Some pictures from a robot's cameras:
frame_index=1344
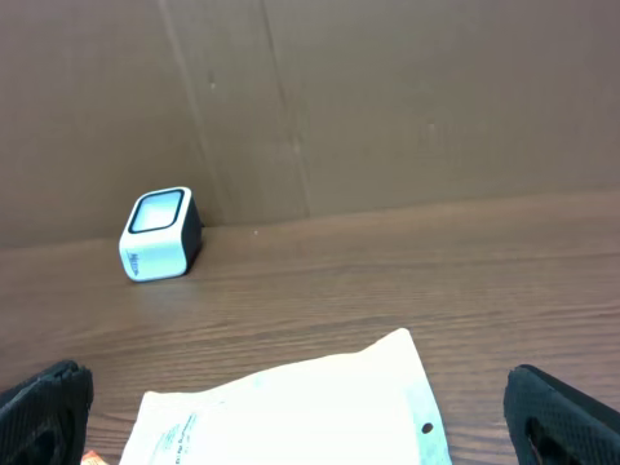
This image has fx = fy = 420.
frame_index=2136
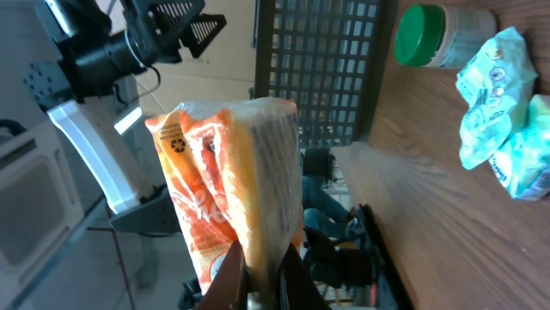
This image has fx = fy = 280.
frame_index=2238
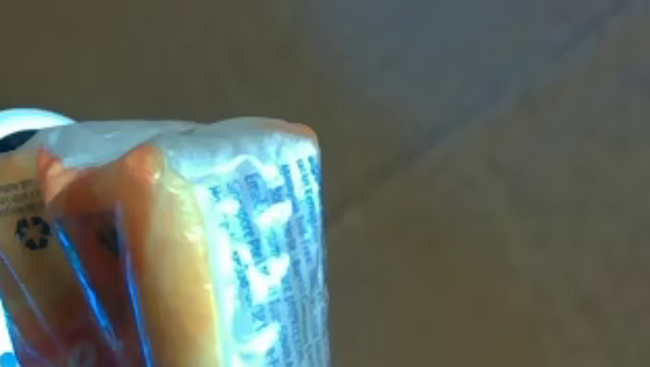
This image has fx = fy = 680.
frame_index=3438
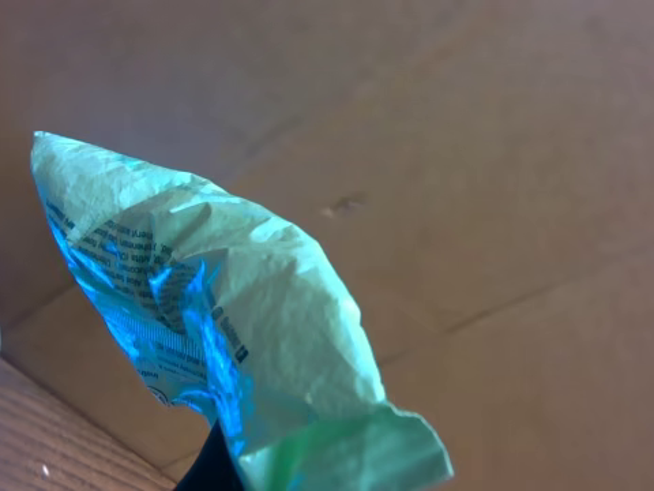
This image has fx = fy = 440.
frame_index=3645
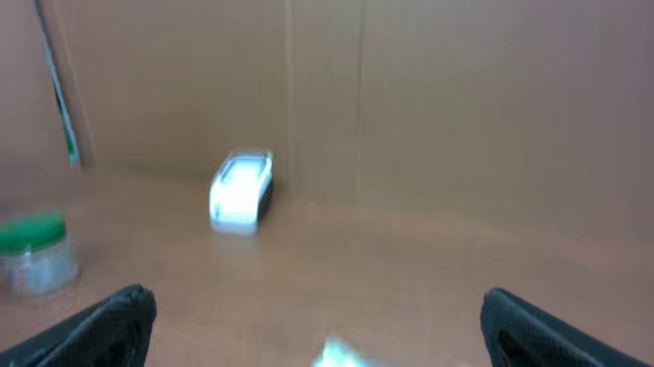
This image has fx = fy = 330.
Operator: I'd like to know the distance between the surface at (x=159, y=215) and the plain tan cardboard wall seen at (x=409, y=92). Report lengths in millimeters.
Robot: 511
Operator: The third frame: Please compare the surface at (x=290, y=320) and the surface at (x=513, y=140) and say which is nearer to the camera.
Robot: surface at (x=290, y=320)
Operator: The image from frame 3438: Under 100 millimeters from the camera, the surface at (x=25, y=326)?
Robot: No
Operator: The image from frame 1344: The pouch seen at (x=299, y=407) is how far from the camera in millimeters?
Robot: 288
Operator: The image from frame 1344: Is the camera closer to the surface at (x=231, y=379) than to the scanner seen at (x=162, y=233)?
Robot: Yes
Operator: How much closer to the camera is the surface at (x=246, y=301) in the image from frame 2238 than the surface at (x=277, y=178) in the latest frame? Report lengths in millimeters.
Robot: 649
